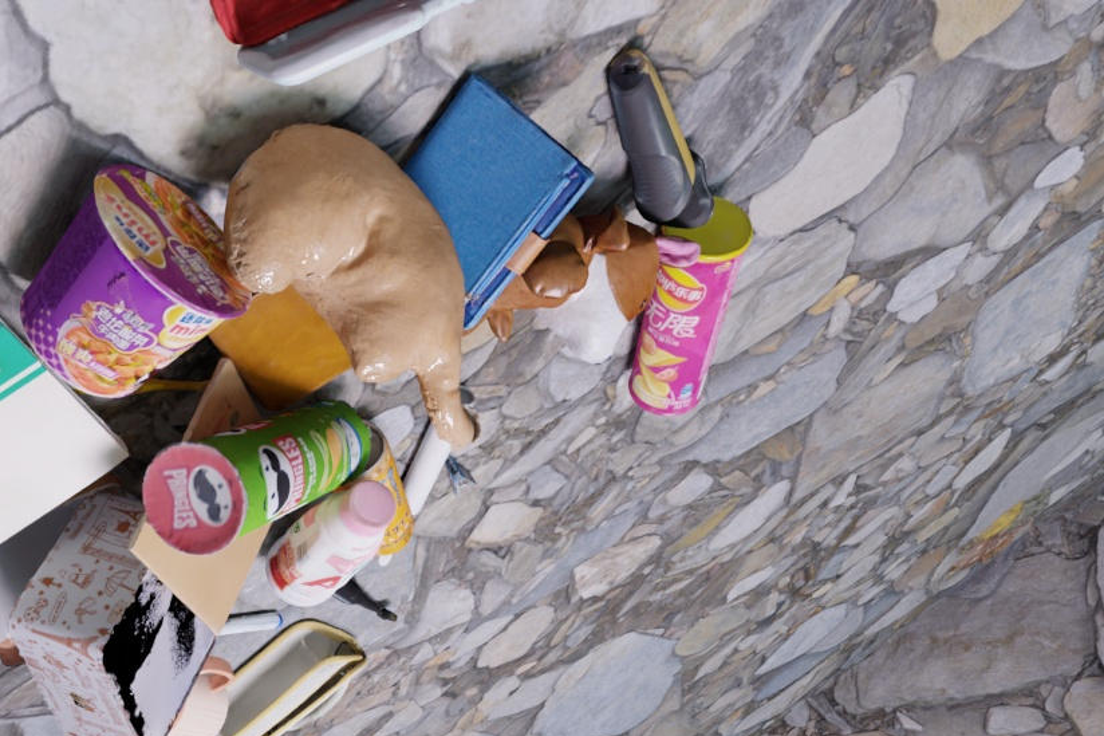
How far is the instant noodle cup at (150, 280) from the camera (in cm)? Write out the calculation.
Edges: (43, 361), (204, 211)
Physical size across the line of sight ≈ 12.7 cm
Size in the image = √((204 - 43)² + (361 - 211)²) = 220 px
Focal length ≈ 1230 px
Distance from the camera = focal length × physical size / size in the image = 1230 × 12.7 / 220 = 71.0 cm
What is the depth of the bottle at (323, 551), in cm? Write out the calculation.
Edges: (275, 592), (390, 490)
Physical size across the line of sight ≈ 12.5 cm
Size in the image = √((390 - 275)² + (592 - 490)²) = 154 px
Distance from the camera = focal length × physical size / size in the image = 1230 × 12.5 / 154 = 99.8 cm
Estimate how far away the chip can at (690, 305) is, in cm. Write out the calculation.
Edges: (718, 196), (647, 412)
Physical size across the line of sight ≈ 19.8 cm
Size in the image = √((718 - 647)² + (412 - 196)²) = 227 px
Distance from the camera = focal length × physical size / size in the image = 1230 × 19.8 / 227 = 107.3 cm
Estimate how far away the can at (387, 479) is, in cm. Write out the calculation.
Edges: (365, 424), (410, 538)
Physical size across the line of sight ≈ 10.4 cm
Size in the image = √((410 - 365)² + (538 - 424)²) = 123 px
Distance from the camera = focal length × physical size / size in the image = 1230 × 10.4 / 123 = 104.0 cm
